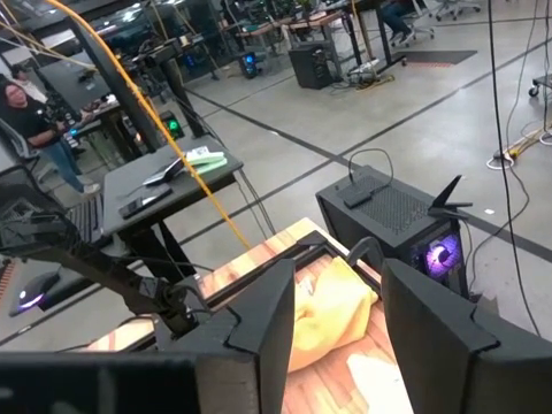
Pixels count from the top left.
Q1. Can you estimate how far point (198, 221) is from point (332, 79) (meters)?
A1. 3.40 metres

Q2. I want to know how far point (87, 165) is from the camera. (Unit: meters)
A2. 4.29 metres

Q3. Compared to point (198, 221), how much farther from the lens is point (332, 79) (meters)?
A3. 2.25 metres

